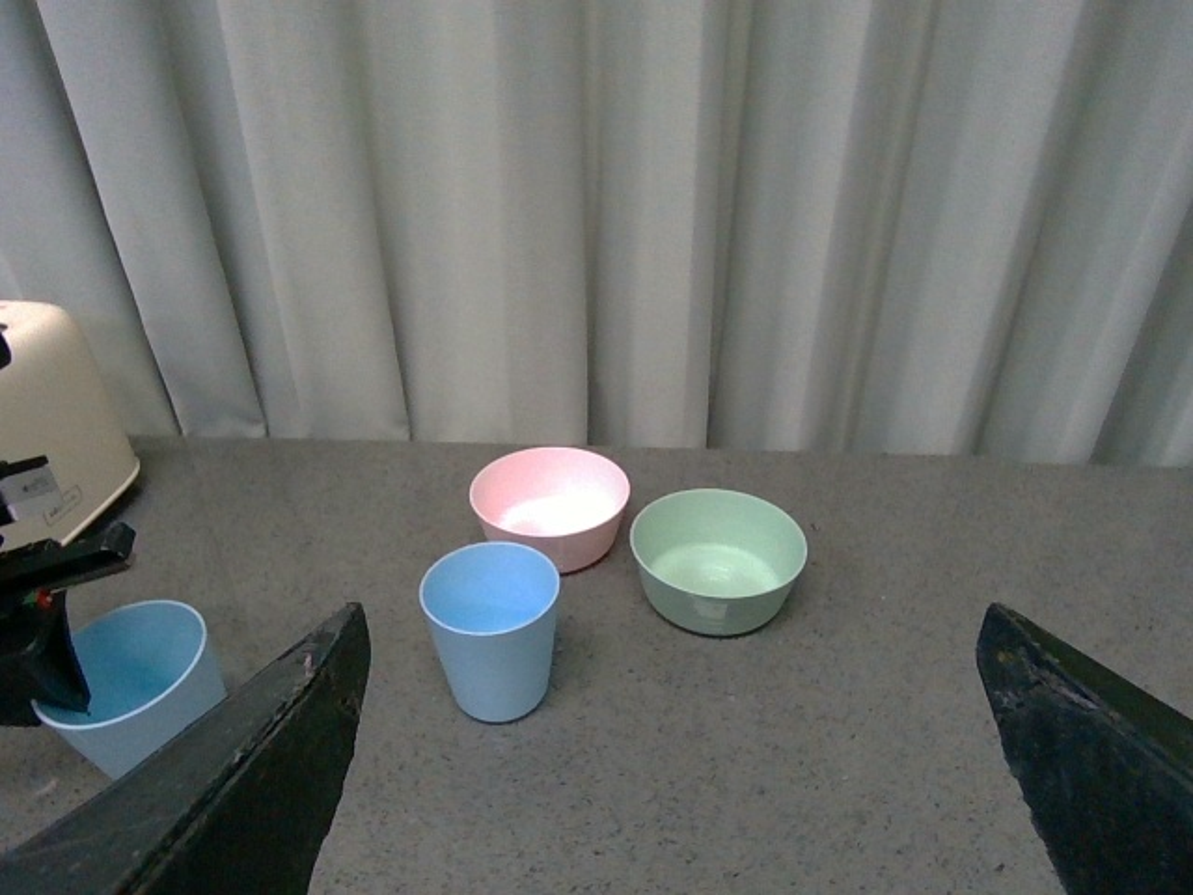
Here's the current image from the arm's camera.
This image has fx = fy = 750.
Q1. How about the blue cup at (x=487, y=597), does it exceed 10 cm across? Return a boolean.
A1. False

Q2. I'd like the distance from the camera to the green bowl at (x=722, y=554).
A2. Approximately 55.1 cm

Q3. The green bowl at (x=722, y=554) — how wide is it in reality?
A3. Approximately 11.4 cm

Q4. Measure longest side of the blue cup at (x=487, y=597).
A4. Approximately 10.0 cm

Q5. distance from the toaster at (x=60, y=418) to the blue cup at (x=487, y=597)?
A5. Approximately 36.1 cm

